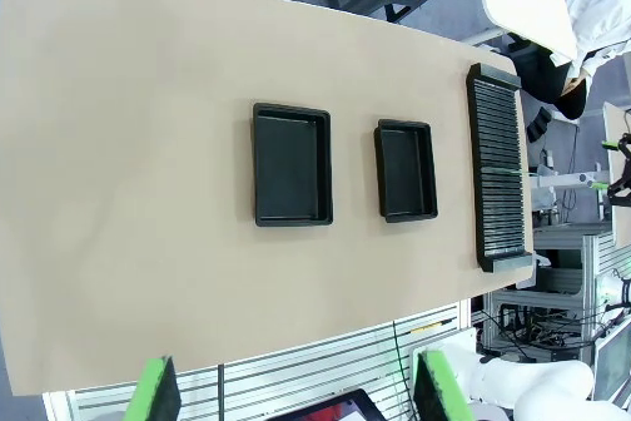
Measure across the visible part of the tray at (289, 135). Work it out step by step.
Real size ≈ 12.6 cm
Edge pixels: (254, 165), (330, 163)
Apparent size = √((330 − 254)² + (165 − 163)²) = 76 px
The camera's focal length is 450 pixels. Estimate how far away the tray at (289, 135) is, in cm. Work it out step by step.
Distance = focal length × real size / apparent size = 450 × 12.6 / 76 = 74.6 cm
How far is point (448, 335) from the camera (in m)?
1.123
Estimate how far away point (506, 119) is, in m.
1.014
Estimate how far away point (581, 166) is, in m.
3.226
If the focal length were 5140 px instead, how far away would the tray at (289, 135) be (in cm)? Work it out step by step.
Distance = focal length × real size / apparent size = 5140 × 12.6 / 76 = 852.2 cm
